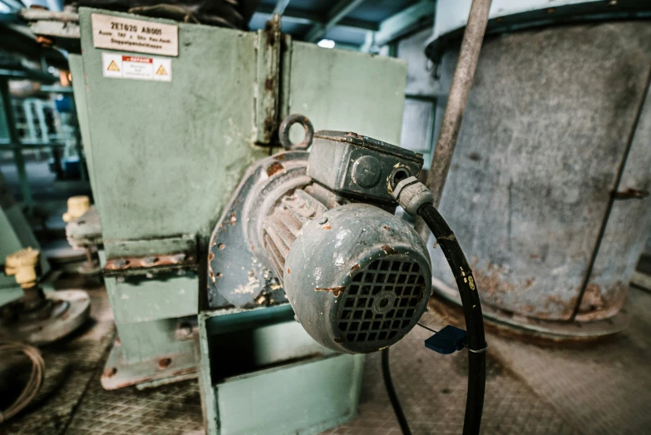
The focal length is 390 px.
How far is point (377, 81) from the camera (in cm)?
74.4
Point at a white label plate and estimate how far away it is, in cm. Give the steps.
Location: (134, 35)
Edges: (92, 28), (178, 42)
Span in the image = sqrt((178 - 92)^2 + (42 - 28)^2) = 87 px
True span: about 12.8 cm
Depth = focal length * true span / span in the image = 390 * 12.8 / 87 = 57.4 cm
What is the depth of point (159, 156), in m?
0.63
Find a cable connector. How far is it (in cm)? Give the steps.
Location: (411, 195)
Edges: (396, 187), (431, 203)
Span in the image = sqrt((431 - 396)^2 + (203 - 187)^2) = 38 px
True span: about 4.4 cm
Depth = focal length * true span / span in the image = 390 * 4.4 / 38 = 45.2 cm
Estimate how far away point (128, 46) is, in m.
0.57
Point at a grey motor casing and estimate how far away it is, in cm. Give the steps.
Location: (357, 278)
Edges: (346, 205), (371, 351)
Span in the image = sqrt((371 - 346)^2 + (351 - 205)^2) = 148 px
True span: about 15.1 cm
Depth = focal length * true span / span in the image = 390 * 15.1 / 148 = 39.8 cm
